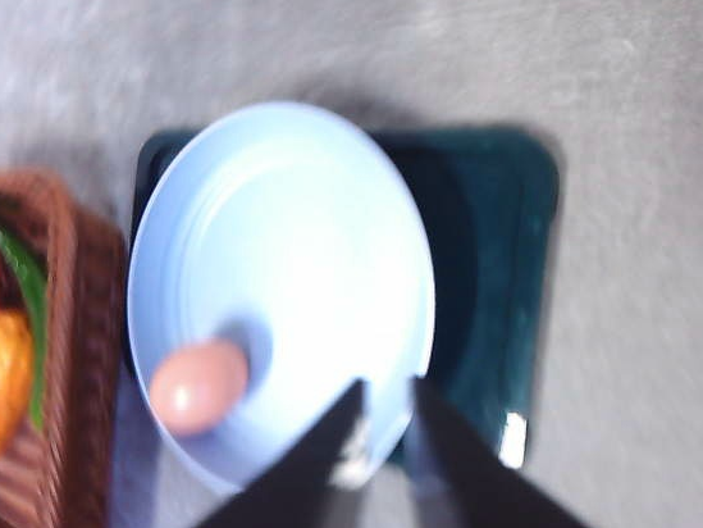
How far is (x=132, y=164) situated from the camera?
392 millimetres

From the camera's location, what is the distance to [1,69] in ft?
1.576

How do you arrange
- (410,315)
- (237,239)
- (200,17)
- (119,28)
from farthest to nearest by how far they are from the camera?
1. (119,28)
2. (200,17)
3. (237,239)
4. (410,315)

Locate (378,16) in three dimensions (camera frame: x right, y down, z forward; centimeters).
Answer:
(1.4, -12.4, 28.9)

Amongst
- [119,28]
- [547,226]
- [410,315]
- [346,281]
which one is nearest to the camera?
[547,226]

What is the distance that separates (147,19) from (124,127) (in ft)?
0.233

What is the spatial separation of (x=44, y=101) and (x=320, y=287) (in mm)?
291

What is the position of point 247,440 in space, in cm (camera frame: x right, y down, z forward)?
(-5.6, 9.5, 31.8)

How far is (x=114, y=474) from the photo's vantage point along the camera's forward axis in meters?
0.401

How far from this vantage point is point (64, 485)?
343 mm

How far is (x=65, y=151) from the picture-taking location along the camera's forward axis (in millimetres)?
431

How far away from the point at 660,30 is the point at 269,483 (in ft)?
0.743

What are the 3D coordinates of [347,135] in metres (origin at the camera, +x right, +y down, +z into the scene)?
(-0.002, -0.058, 0.260)

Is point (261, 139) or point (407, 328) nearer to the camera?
point (407, 328)

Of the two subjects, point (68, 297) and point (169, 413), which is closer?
point (169, 413)

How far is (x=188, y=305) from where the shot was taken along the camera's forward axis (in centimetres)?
34.5

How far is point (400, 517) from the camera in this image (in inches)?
11.17

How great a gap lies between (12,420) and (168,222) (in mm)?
184

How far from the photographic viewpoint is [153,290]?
0.343 metres

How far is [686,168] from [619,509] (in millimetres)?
138

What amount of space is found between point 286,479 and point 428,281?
165mm

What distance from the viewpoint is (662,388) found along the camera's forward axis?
22.1 cm

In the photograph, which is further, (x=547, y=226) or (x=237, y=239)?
(x=237, y=239)
